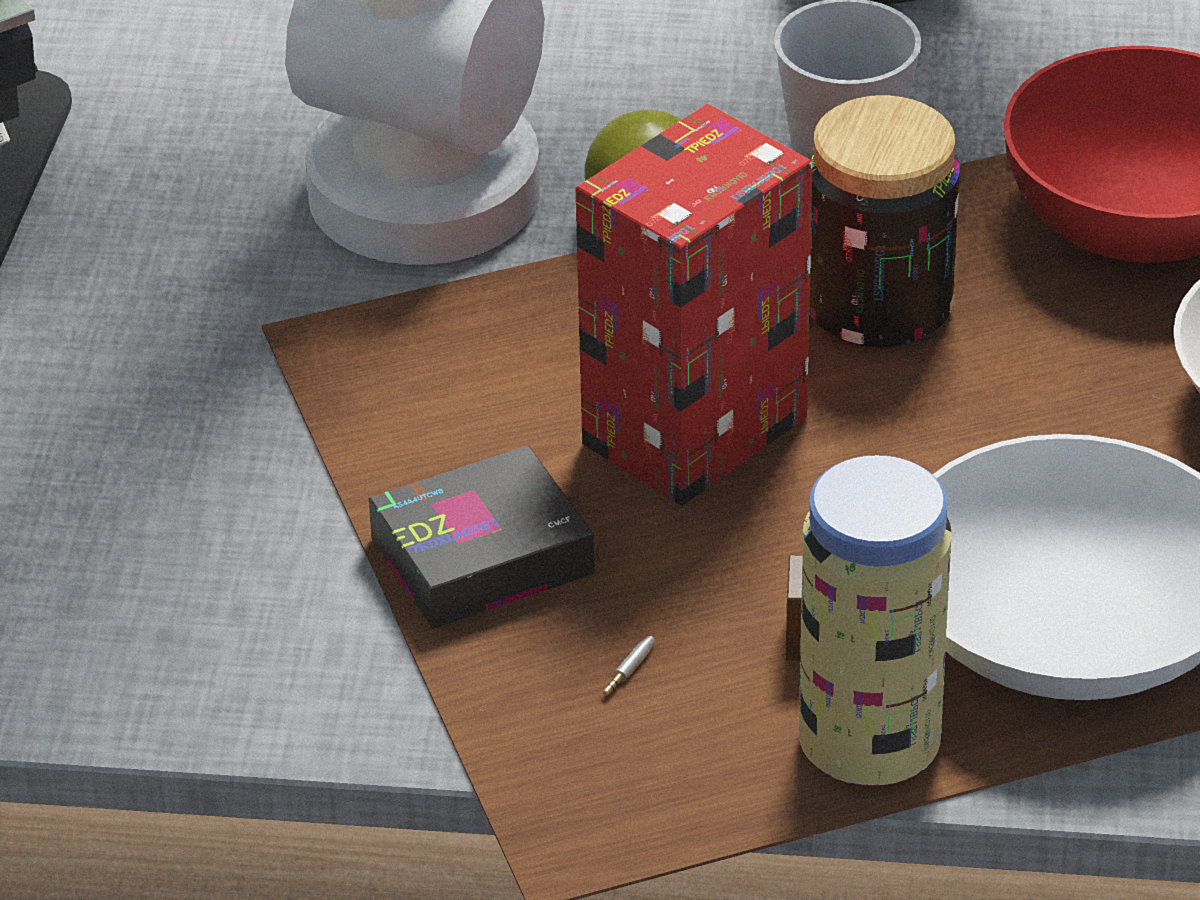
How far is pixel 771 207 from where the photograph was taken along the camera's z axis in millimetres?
1970

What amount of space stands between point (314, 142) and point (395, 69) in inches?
4.31

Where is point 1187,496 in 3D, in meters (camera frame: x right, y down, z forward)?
(0.283, 0.022, 1.984)

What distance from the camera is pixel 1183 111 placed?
87.66 inches

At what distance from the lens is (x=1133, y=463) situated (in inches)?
78.60

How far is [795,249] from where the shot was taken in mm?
2003

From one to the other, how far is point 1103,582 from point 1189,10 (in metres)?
0.49

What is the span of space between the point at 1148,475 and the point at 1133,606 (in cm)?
6.8

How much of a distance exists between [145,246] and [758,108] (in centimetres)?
35.1

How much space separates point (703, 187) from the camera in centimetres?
196.2

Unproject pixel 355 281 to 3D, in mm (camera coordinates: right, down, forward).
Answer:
(-129, -89, 2178)

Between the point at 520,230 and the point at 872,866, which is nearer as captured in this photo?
the point at 520,230

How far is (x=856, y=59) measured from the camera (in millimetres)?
2240

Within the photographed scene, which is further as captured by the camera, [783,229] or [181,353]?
[181,353]

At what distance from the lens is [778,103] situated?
90.20 inches

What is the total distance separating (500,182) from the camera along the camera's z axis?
2183 millimetres

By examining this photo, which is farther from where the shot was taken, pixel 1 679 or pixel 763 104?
pixel 763 104
